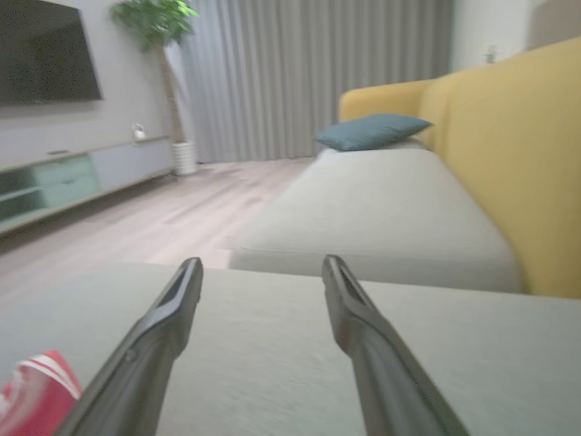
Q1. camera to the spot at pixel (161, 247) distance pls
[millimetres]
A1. 1522 mm

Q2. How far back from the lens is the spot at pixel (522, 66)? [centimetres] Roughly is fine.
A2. 73 cm

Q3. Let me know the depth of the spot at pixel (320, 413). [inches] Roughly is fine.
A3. 9 in

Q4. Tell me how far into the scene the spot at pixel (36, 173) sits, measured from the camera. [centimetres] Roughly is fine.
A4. 177 cm

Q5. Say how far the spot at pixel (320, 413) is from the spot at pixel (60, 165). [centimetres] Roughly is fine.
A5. 241 cm

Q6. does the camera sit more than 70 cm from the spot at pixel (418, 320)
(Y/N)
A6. N

